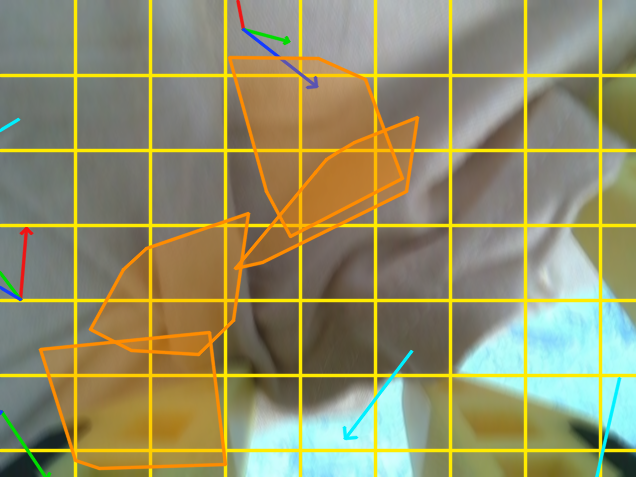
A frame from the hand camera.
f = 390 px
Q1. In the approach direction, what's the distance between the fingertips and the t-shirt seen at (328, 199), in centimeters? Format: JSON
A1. {"estimate_cm": 0.8}

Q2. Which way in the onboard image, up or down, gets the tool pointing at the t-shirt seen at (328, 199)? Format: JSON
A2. {"estimate": "up"}

